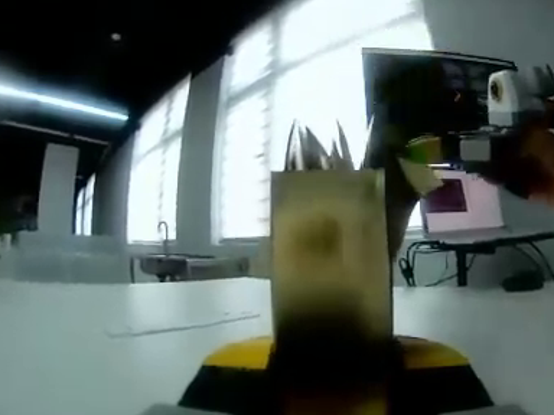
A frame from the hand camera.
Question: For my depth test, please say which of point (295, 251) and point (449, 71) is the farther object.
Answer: Point (449, 71).

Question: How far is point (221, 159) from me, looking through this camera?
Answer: 2.676 m.

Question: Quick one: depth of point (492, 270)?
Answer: 0.935 m.

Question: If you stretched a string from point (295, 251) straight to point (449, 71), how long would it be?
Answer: 1.114 m.

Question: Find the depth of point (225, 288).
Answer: 0.927 m.

